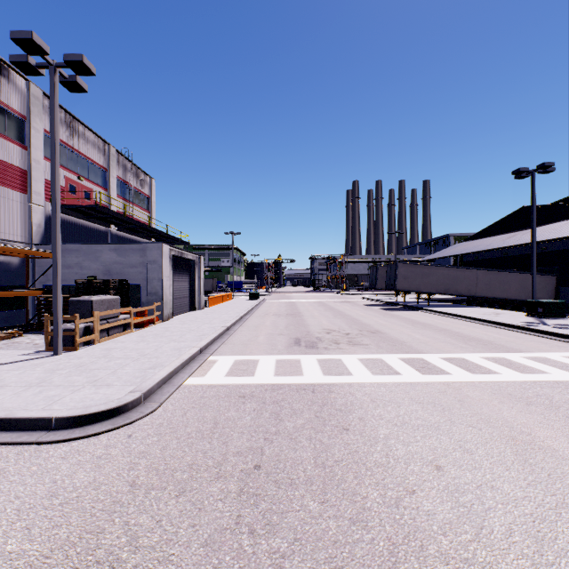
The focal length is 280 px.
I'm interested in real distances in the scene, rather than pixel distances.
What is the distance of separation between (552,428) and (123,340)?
13424mm

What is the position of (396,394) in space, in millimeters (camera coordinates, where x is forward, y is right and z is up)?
(6672, 2617, -2575)

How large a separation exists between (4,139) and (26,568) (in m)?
21.8

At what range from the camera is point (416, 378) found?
776cm

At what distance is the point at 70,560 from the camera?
2727 mm

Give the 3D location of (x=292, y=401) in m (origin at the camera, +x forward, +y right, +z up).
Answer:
(6.33, 0.19, -2.60)

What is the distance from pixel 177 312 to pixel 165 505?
62.3 ft

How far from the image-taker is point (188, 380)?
772cm

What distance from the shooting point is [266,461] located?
4199mm

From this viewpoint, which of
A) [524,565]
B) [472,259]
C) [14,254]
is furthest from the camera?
[472,259]

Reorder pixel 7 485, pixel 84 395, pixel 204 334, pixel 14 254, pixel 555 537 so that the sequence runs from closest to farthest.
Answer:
1. pixel 555 537
2. pixel 7 485
3. pixel 84 395
4. pixel 204 334
5. pixel 14 254

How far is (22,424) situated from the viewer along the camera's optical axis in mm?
5094

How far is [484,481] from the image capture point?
375cm

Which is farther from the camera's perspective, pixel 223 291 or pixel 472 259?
pixel 223 291

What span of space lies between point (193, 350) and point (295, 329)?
23.6ft

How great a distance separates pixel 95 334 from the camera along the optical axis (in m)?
11.2

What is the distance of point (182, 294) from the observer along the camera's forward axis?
2238cm

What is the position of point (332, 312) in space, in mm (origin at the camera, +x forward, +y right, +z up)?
(24828, 4151, -2444)

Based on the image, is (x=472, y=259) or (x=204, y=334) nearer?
(x=204, y=334)

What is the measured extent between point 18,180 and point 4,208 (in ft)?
6.66

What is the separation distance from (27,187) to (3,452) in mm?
19221

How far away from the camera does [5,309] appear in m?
16.2

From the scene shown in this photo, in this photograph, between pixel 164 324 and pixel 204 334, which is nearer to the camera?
pixel 204 334
